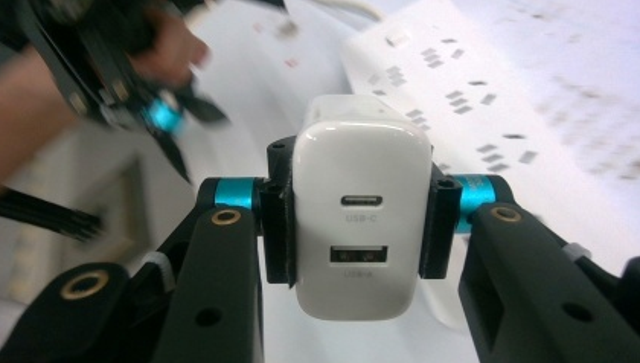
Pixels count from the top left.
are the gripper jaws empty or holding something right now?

They're closed on a block-shaped item with two ports on its face.

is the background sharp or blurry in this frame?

Blurry, out of focus

What's the as-the-crow-flies distance from the point at 212,217 to the spot at 355,151?

3.7 centimetres.

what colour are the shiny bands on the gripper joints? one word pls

Blue

is the camera less than 4 centimetres away from the point at 328,296
Return a boolean.

False

